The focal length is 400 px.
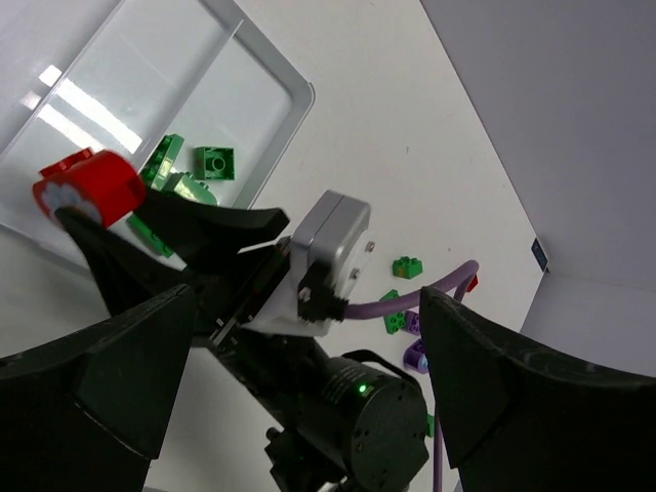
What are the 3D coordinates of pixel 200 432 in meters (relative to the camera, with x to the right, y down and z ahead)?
(-0.134, 0.203, 0.447)

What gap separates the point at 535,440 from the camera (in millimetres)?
68

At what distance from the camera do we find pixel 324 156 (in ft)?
1.639

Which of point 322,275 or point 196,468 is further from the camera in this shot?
point 196,468

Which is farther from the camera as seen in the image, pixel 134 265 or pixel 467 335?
pixel 134 265

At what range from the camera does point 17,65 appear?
0.300 meters

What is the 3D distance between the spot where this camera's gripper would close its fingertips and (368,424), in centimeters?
8.9

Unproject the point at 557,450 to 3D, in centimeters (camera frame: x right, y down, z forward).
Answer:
(3.8, 3.2, 6.3)

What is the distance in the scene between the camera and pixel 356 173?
537mm

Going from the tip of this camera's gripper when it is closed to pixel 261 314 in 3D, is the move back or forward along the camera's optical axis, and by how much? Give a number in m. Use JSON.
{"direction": "forward", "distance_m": 0.061}

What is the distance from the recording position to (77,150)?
13.07 inches

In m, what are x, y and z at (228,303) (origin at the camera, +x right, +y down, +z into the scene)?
(-0.046, 0.027, 0.201)

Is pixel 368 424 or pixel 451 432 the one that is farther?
pixel 368 424

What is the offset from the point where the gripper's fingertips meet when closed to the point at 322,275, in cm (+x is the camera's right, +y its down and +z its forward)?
(0.6, -0.6, 2.2)

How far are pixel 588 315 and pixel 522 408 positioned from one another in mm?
1040

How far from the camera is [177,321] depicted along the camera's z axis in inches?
5.17

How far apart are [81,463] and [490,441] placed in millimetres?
85

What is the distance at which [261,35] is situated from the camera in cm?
38.4

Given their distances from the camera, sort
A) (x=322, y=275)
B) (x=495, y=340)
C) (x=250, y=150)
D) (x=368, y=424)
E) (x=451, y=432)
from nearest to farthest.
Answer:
(x=495, y=340) < (x=451, y=432) < (x=322, y=275) < (x=368, y=424) < (x=250, y=150)

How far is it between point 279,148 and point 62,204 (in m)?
0.241

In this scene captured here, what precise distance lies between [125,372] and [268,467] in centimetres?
48.8

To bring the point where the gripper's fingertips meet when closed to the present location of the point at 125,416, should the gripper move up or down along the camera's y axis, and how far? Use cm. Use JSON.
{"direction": "down", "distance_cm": 2.4}

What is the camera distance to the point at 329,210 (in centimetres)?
18.4

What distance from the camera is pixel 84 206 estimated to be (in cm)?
22.3

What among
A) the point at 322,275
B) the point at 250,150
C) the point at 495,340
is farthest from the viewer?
the point at 250,150

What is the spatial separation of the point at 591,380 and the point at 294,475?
9.75 inches

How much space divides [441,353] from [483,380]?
31 mm
